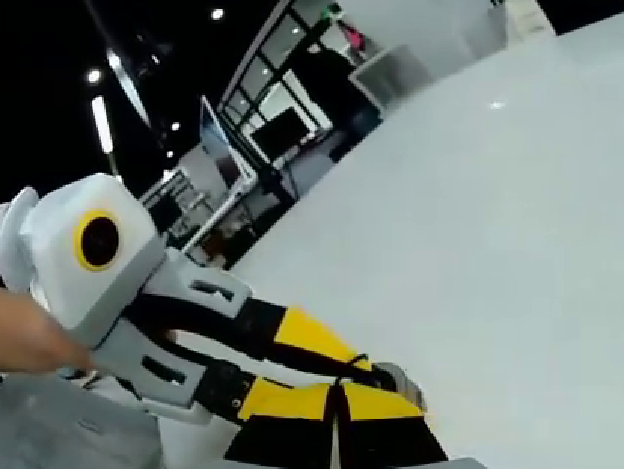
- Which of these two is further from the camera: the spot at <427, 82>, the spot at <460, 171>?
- the spot at <427, 82>
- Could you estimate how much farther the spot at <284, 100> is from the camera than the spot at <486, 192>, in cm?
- around 370 cm
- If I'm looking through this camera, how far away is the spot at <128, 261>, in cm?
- around 14 cm
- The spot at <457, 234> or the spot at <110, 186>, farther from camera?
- the spot at <457, 234>
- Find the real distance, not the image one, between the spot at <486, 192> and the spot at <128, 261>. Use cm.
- around 26 cm
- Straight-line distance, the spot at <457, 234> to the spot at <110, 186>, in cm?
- around 22 cm
